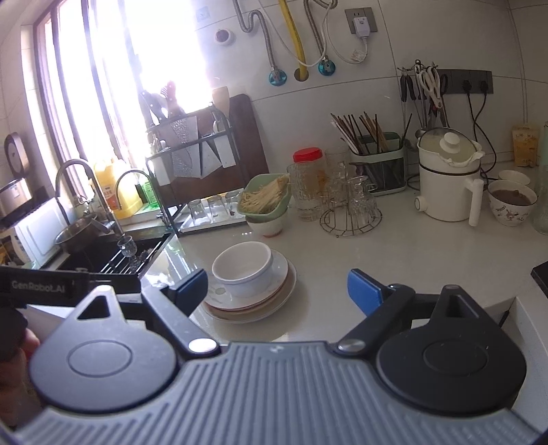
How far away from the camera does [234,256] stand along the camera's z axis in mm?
513

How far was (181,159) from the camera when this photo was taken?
707mm

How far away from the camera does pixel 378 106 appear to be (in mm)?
712

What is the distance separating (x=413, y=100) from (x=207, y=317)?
0.804 m

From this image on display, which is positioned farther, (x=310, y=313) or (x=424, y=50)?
(x=424, y=50)

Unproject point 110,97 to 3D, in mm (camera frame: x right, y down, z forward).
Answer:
(-766, -513, 885)

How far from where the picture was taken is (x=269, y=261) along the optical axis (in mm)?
448

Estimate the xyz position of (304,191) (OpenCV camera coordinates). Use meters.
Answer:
(0.074, -0.049, 0.694)

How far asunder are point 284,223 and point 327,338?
0.408 meters

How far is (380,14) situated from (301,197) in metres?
0.650

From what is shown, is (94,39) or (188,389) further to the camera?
(94,39)

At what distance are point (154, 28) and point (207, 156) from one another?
577mm

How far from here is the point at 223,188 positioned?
801 millimetres

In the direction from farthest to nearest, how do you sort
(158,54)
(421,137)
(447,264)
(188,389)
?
1. (158,54)
2. (421,137)
3. (447,264)
4. (188,389)

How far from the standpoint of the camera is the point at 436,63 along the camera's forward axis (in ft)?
1.993

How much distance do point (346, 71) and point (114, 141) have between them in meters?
0.998

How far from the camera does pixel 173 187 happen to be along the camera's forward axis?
812 millimetres

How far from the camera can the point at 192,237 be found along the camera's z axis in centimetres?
78.6

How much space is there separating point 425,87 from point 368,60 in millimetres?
207

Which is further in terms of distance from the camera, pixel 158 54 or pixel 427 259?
pixel 158 54

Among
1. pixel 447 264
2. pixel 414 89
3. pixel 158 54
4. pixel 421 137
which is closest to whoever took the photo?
pixel 447 264

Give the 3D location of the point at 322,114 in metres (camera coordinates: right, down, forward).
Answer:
(0.143, -0.299, 0.750)

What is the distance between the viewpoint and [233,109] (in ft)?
2.417
